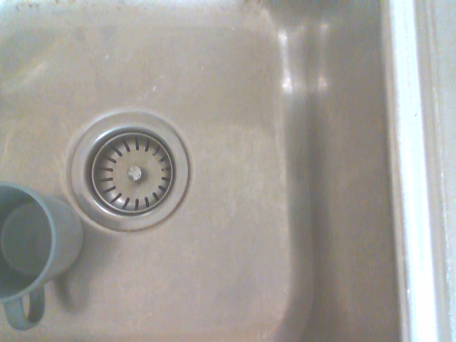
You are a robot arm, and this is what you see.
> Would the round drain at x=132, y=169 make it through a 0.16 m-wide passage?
yes
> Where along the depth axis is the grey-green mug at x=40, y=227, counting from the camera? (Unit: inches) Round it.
15 in
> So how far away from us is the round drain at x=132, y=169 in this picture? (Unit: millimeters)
408 mm
